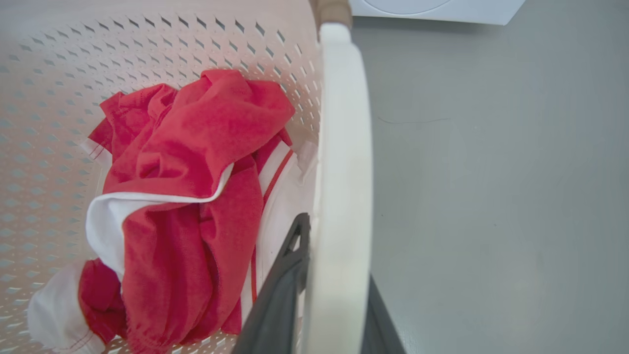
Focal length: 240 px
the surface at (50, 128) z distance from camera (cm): 18
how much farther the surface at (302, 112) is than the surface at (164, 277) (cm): 5
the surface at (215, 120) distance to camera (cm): 11
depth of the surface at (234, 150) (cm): 11
